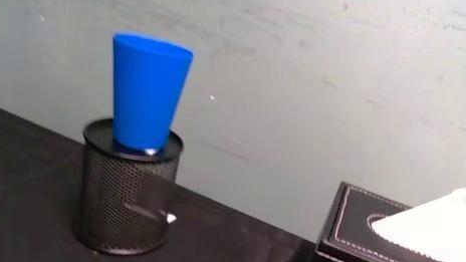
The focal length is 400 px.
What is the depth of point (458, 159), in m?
0.609
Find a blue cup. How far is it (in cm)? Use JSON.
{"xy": [150, 67], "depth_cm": 28.4}
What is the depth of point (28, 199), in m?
0.379
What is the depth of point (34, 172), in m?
0.425
